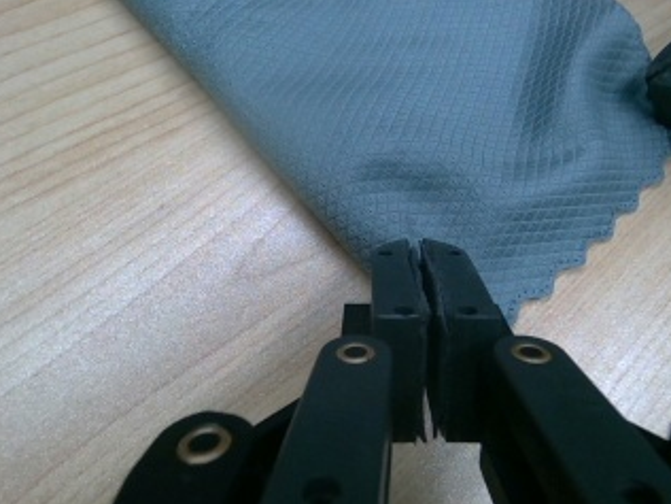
Prompt: Can you tell me which is farther away, point (455, 381) or the cloth at (429, 115)?
[A] point (455, 381)
[B] the cloth at (429, 115)
Response: [B]

Prompt: How far off is point (130, 360) from whoever took this picture?
[A] 0.180 m
[B] 0.106 m
[C] 0.062 m
Response: [B]

Prompt: camera to point (665, 162) distance pls
[A] 0.133 m
[B] 0.087 m
Response: [A]

Prompt: Tell me how far into the scene point (37, 473) sits, measured from the camera.
[A] 0.250 m
[B] 0.155 m
[C] 0.096 m
[D] 0.060 m
Response: [C]

Prompt: Camera distance of point (126, 449)?
[A] 0.010 m
[B] 0.021 m
[C] 0.098 m
[D] 0.046 m
Response: [C]

